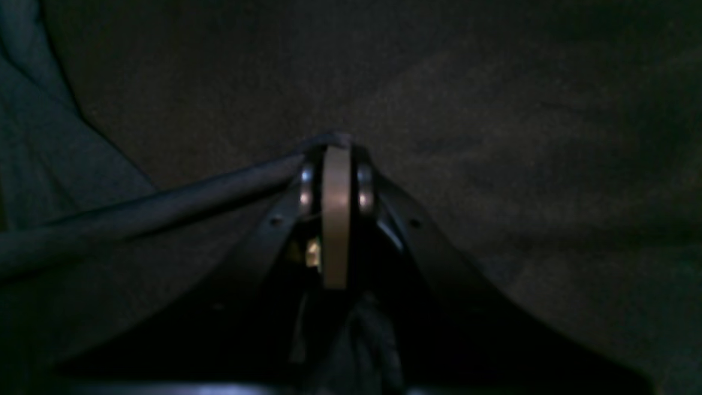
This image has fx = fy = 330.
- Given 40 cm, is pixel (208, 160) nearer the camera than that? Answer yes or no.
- yes
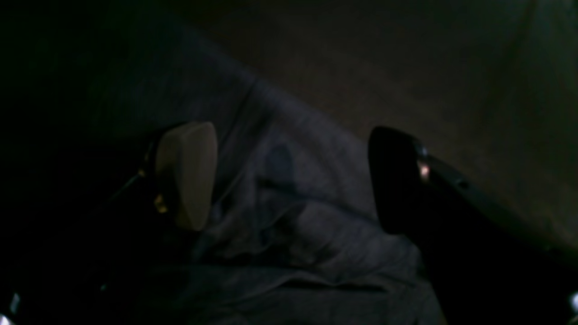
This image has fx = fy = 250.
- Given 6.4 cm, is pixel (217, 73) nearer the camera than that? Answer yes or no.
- no
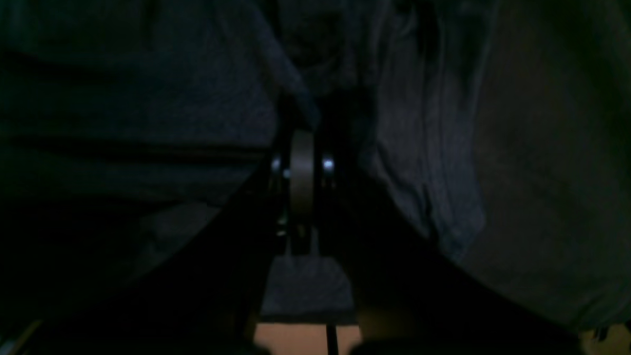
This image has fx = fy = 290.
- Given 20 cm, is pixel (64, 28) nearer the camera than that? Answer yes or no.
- yes
